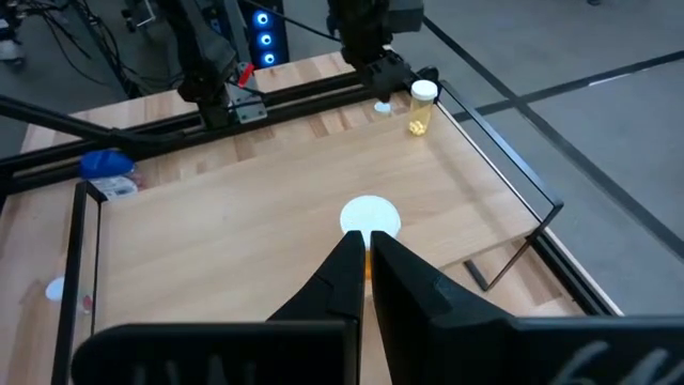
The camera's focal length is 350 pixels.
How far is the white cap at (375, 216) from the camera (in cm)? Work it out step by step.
Actual span ≈ 4.3 cm
Opposite edges: (344, 232), (394, 208)
Span in pixels = √((394 - 344)² + (232 - 208)²) = 55 px
Depth = focal length × actual span / span in pixels = 350 × 4.3 / 55 = 27.4 cm
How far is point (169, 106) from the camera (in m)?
0.69
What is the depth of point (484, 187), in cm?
35.6
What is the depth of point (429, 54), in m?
2.29
